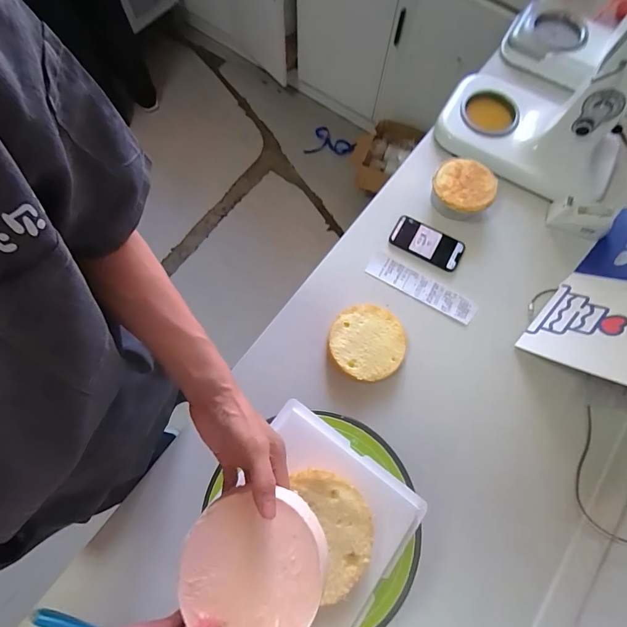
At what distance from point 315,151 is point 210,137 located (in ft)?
1.804

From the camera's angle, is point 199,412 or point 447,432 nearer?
point 199,412

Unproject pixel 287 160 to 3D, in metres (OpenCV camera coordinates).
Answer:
(-0.123, -0.720, 1.710)

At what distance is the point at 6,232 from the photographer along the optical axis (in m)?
0.215

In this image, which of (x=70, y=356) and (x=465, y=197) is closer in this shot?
(x=70, y=356)

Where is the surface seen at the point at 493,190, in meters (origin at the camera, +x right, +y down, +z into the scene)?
(0.368, -0.252, 0.746)

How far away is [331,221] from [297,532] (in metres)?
1.435

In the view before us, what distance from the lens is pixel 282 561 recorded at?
0.353m

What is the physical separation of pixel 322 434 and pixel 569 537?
0.440 metres

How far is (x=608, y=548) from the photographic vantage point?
1.785ft

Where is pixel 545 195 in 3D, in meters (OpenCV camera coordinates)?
(0.516, -0.262, 0.811)

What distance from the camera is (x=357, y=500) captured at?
0.453 meters

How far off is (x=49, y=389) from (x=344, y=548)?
0.365 m

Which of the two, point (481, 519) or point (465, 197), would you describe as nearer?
point (481, 519)

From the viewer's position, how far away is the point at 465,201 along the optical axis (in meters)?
0.742

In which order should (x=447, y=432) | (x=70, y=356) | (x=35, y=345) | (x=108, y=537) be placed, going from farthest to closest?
(x=447, y=432) → (x=108, y=537) → (x=70, y=356) → (x=35, y=345)

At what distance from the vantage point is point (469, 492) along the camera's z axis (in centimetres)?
66.1

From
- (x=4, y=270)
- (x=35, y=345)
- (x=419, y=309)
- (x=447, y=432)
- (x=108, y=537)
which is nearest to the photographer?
(x=4, y=270)

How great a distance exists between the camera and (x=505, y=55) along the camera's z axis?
916 millimetres

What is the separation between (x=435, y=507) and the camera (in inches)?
25.60

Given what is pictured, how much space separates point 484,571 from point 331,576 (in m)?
0.307

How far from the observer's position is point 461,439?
28.28 inches

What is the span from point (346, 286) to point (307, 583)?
24.22 inches
